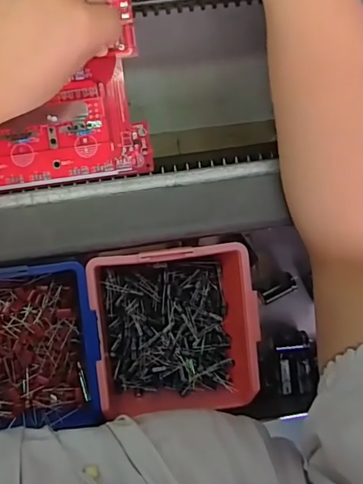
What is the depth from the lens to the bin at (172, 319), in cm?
35.7
